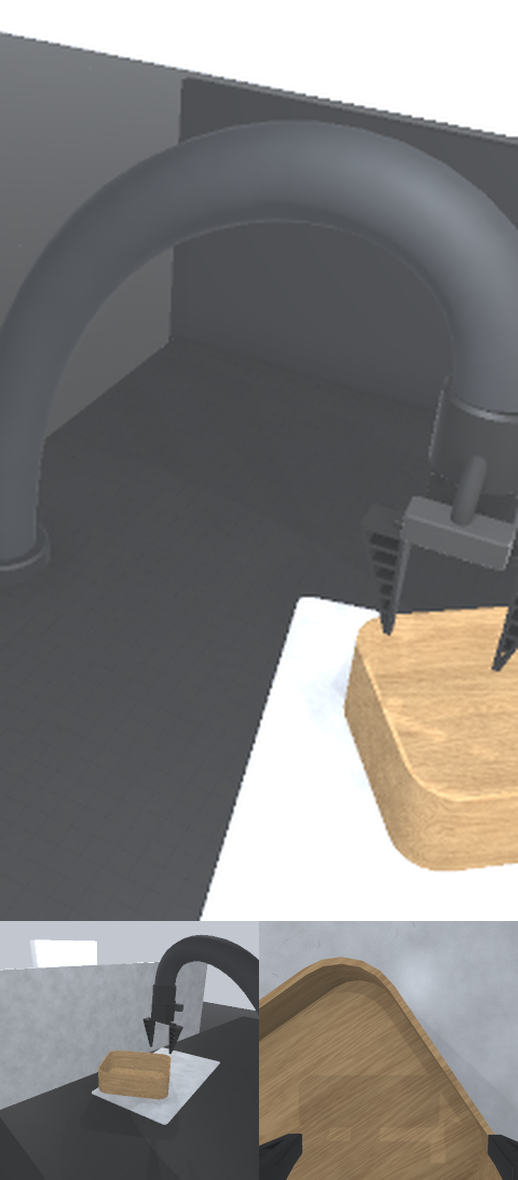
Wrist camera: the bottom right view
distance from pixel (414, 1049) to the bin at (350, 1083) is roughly 59 mm
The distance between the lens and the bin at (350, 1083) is 266 mm.
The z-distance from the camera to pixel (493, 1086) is 265 mm.
